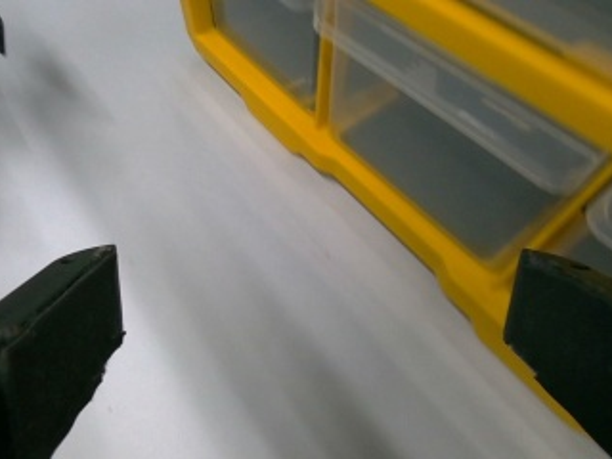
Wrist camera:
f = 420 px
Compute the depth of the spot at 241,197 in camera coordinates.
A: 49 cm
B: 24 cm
B

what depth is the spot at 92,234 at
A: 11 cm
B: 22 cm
B

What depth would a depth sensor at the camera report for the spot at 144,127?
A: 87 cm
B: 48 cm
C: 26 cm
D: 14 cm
C

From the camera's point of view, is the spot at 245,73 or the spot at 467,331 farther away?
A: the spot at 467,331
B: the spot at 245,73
B

